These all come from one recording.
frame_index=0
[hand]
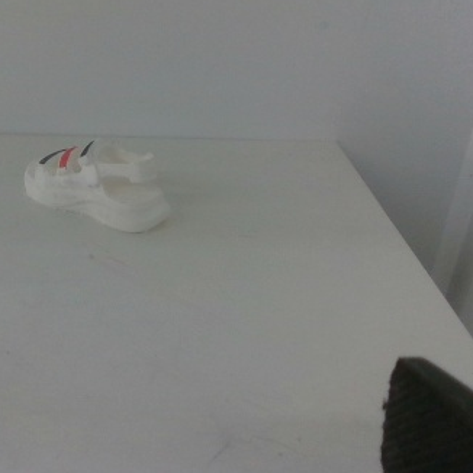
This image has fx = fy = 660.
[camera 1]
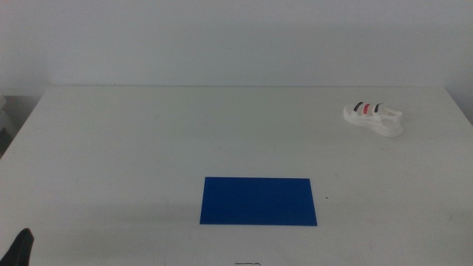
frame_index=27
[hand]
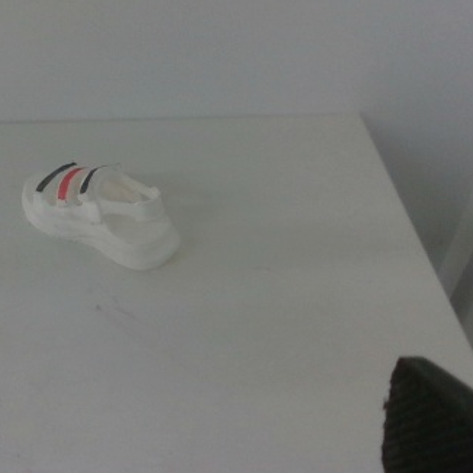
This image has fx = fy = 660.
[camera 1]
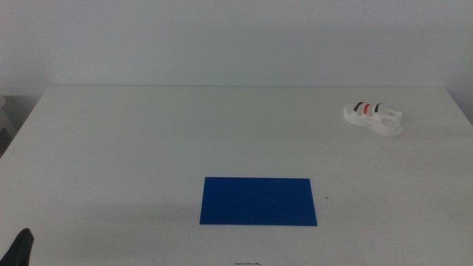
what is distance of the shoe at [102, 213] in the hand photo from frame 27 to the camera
45.1 centimetres
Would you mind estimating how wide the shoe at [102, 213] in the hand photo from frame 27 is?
6.0 centimetres
